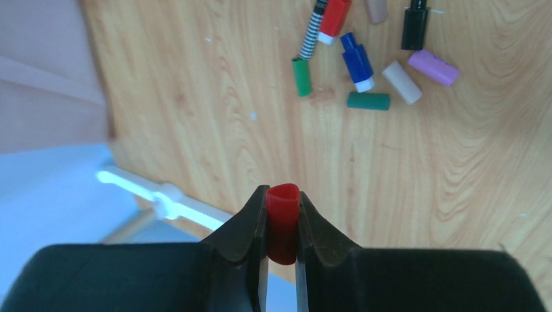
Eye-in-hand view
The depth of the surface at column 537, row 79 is 16 centimetres.
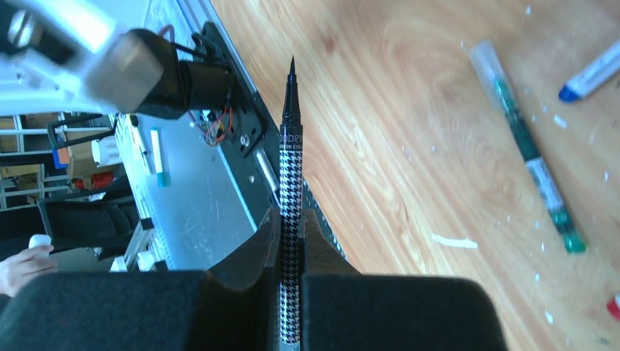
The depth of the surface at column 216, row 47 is 43 centimetres.
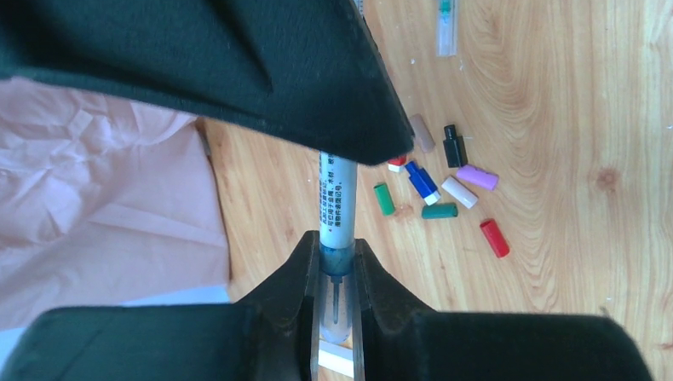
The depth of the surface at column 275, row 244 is 52 centimetres.
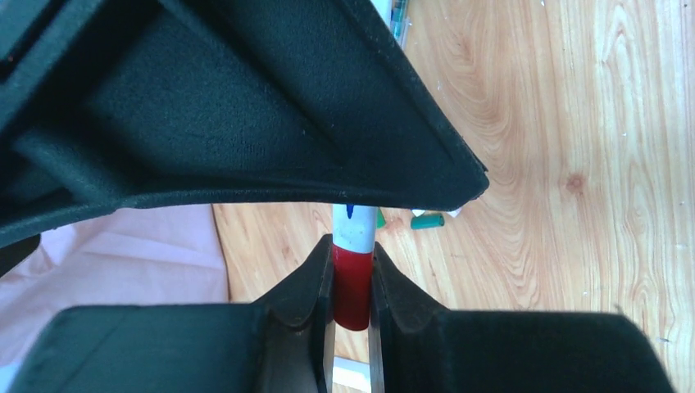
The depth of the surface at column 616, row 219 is 25 centimetres.
